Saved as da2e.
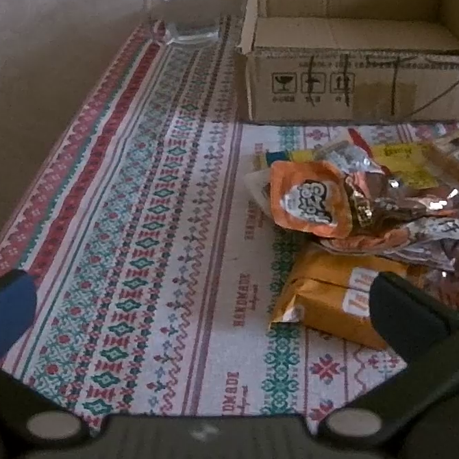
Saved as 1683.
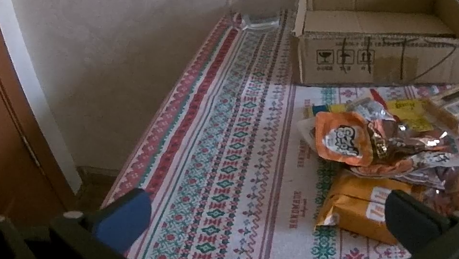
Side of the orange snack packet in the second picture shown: right.
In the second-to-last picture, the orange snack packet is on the right.
